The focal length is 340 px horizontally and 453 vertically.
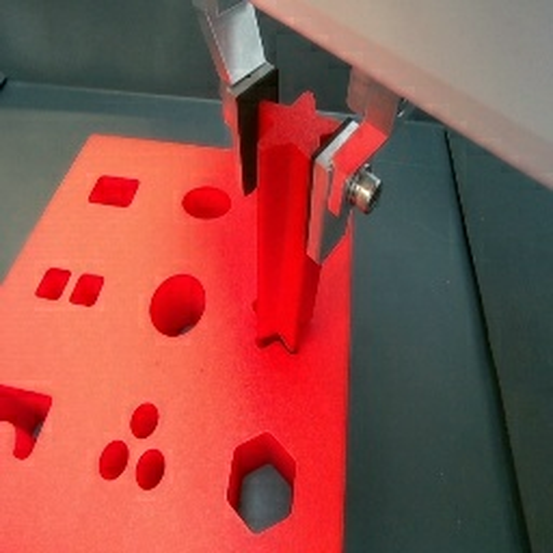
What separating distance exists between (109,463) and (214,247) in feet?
0.380

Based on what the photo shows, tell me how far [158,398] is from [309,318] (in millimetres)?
90

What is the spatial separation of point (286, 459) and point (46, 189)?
0.315 meters

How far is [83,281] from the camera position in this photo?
0.739 ft

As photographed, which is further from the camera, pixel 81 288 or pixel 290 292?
pixel 81 288

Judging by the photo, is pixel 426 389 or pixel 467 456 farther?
pixel 426 389

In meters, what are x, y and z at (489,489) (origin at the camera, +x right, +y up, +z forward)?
(0.137, -0.100, 0.208)

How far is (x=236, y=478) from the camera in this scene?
18.8cm

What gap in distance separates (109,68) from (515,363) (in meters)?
0.462

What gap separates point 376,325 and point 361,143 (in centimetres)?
17.5

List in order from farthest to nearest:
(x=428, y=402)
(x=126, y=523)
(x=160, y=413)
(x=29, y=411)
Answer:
(x=428, y=402)
(x=29, y=411)
(x=160, y=413)
(x=126, y=523)

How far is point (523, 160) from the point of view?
0.063 metres

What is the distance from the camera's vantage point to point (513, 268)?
25.2 centimetres

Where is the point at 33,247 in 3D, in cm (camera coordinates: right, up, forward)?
(-16.8, 1.5, 23.6)

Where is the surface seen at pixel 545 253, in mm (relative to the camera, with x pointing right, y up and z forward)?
(199, 12, 242)

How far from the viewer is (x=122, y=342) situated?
20.1 centimetres

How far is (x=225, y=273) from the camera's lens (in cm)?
22.4

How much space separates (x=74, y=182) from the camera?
0.870 feet

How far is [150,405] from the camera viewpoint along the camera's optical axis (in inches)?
7.30

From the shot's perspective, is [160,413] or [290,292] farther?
[160,413]

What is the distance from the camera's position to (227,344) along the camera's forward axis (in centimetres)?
20.0

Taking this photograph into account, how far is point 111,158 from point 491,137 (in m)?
0.280

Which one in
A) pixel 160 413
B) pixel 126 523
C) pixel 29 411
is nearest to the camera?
pixel 126 523
